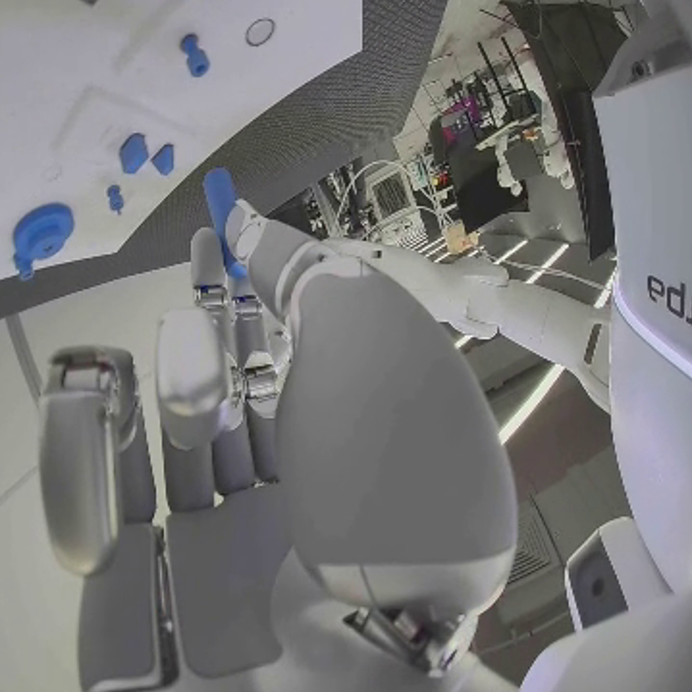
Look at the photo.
The camera is separated from the spot at [398, 85] by 0.31 meters.
The estimated distance from the spot at [160, 251] to the spot at [531, 303] is 0.69 meters.
Between the spot at [480, 103] and the spot at [292, 45], the lens is nearest to the spot at [292, 45].
The actual distance between the spot at [450, 311] and the spot at [398, 85] is close to 0.30 meters.
In camera coordinates, the spot at [160, 251] has a depth of 0.42 meters.
